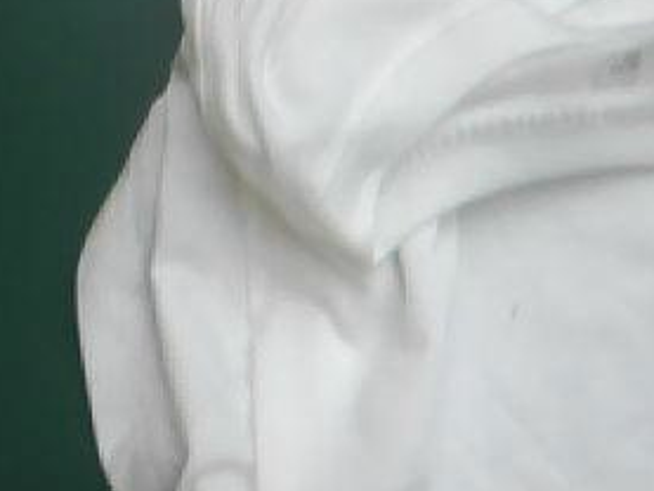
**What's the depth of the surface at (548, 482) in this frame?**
about 34.5 centimeters

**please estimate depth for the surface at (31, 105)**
about 39.6 centimeters

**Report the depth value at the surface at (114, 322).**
about 36.3 centimeters

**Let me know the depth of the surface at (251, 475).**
about 33.3 centimeters

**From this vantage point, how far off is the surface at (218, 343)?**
about 34.9 centimeters

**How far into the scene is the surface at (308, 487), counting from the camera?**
about 33.4 centimeters

